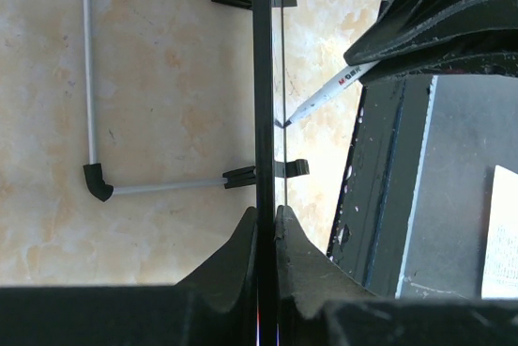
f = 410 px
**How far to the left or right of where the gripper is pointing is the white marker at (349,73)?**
Estimate: 1.9in to the right.

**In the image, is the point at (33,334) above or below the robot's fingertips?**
The point at (33,334) appears below the robot's fingertips in the image.

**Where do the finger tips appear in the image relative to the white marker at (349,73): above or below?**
In the image, the finger tips are below the white marker at (349,73).

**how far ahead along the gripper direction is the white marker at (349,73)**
Still 4.5in.

